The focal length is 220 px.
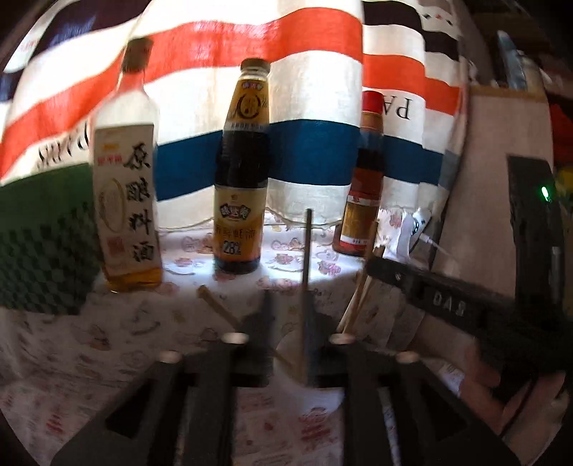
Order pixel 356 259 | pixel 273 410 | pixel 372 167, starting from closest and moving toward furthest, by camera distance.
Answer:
pixel 273 410 → pixel 372 167 → pixel 356 259

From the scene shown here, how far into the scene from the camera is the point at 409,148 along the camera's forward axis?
26.9cm

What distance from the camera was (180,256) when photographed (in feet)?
0.866

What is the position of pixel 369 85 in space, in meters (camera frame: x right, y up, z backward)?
(0.131, 0.240, -0.262)

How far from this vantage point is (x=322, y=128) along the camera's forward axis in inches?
7.45

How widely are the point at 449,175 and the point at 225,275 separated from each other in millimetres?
380

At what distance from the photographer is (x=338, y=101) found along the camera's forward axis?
180 mm

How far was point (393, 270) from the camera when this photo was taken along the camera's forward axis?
0.501ft

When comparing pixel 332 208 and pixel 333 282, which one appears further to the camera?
pixel 333 282

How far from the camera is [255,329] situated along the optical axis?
8.3 centimetres

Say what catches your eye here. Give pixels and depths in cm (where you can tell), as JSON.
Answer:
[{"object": "white cup", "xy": [285, 346], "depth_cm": 21.8}, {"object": "pale board", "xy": [494, 179]}, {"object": "dark chopstick", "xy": [307, 258], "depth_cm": 24.3}, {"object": "red-capped bottle", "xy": [365, 179], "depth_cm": 28.9}, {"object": "dark sauce bottle", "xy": [242, 172], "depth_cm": 21.1}, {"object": "green box", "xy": [43, 233]}]

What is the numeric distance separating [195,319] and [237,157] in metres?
0.170

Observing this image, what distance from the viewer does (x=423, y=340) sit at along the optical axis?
356 millimetres

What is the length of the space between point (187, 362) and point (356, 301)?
203mm

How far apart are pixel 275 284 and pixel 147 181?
16.9 cm

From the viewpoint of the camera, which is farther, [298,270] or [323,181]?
[298,270]

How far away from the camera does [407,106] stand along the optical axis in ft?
0.790

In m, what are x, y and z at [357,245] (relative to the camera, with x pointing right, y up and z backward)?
(0.108, -0.008, -0.316)
